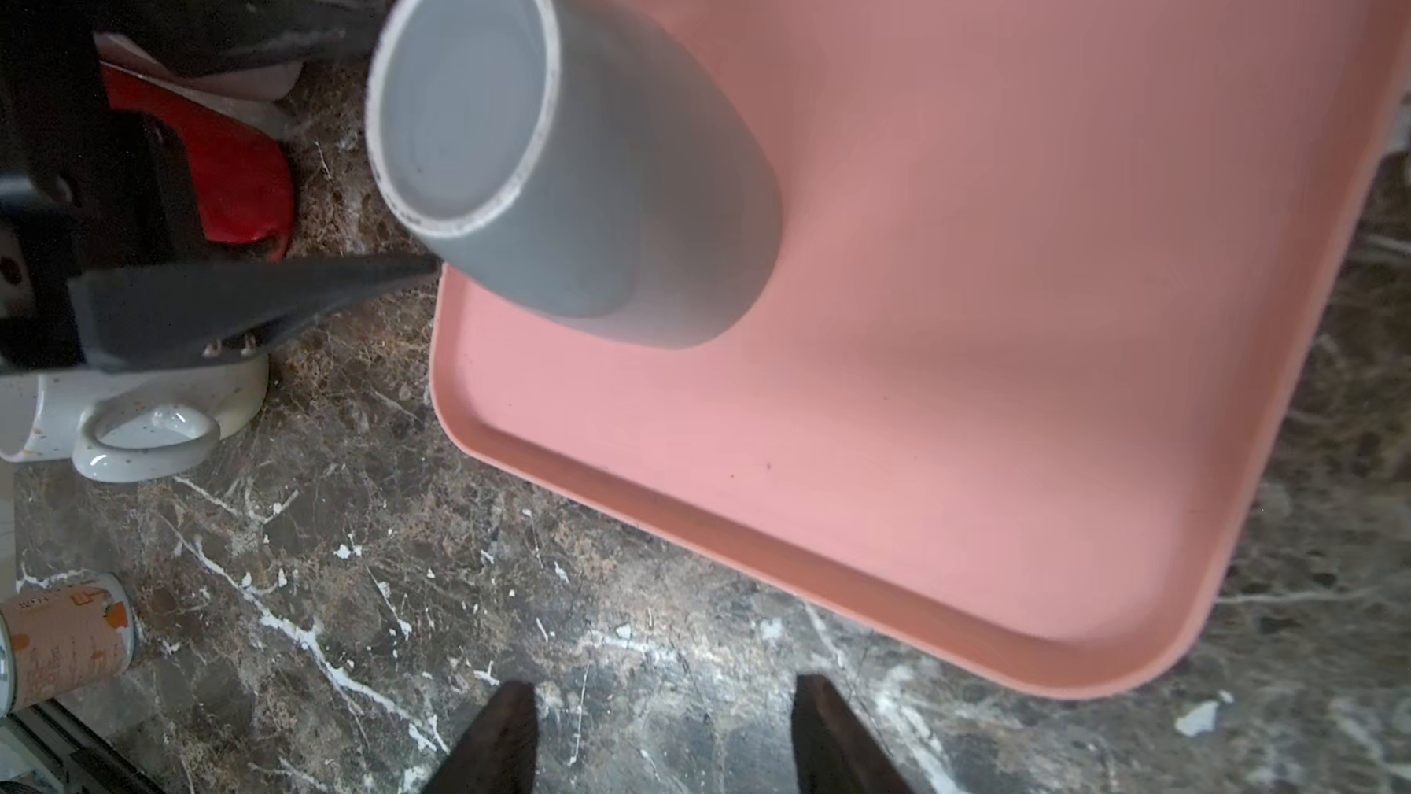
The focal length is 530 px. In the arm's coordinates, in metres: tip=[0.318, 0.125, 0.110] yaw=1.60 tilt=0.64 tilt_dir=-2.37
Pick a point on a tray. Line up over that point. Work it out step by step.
Tray: at (1071, 135)
Where the gripper would land: (779, 568)
Error right in the picture ≈ 0.079 m
Error up in the picture ≈ 0.118 m
Picture right, in the arm's axes = (cos(yaw), sin(yaw)) = (cos(1.60), sin(1.60)) = (-0.029, 1.000)
Picture up, in the arm's axes = (-sin(yaw), cos(yaw)) = (-1.000, -0.029)
Move = error right × picture right + error up × picture up = 0.079 × (-0.029, 1.000) + 0.118 × (-1.000, -0.029) = (-0.120, 0.076) m
Target = tip + move = (0.318, 0.125) + (-0.120, 0.076) = (0.198, 0.201) m
Length of the move = √((-0.120)² + 0.076²) = 0.142 m
Lined up before moving (within 0.02 m)? 0.142 ≥ 0.02, so no
